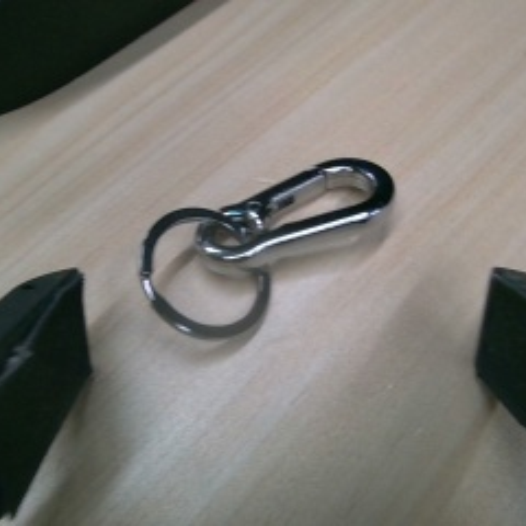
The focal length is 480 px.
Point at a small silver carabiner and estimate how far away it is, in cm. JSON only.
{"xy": [296, 237], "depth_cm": 10.8}
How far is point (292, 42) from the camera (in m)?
0.150
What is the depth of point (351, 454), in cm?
9.3
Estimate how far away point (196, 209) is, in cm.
11.4
